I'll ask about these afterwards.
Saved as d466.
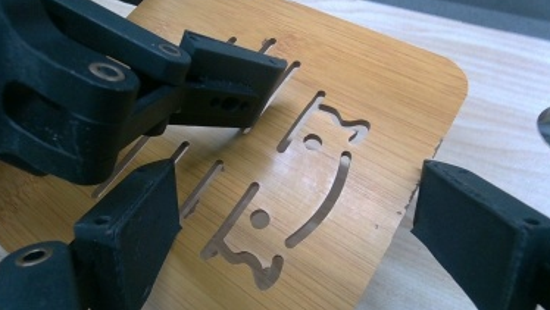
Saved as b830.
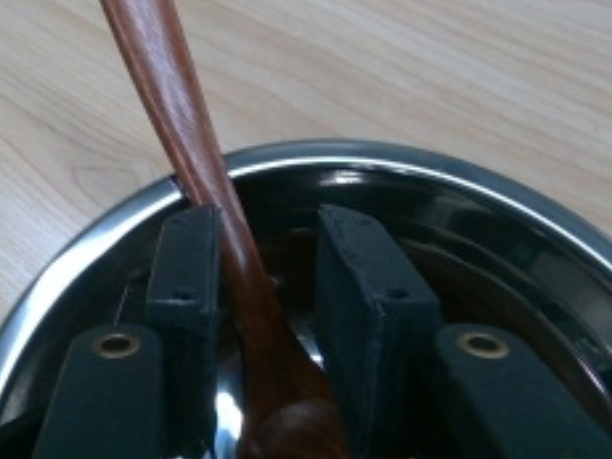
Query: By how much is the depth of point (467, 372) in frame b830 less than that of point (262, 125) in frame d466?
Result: 33 mm
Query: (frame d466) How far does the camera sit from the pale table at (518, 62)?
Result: 226 mm
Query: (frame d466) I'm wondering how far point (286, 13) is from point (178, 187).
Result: 85 mm
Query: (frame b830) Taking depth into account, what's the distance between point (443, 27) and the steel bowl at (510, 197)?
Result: 118 mm
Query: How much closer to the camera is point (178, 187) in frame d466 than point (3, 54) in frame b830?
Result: 99 mm
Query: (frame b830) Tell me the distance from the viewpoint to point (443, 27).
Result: 219 mm
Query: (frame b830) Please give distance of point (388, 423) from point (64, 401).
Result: 43 mm
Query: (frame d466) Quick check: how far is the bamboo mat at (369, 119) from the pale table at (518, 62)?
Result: 202 mm
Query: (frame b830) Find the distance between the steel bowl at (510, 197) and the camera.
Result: 122 mm
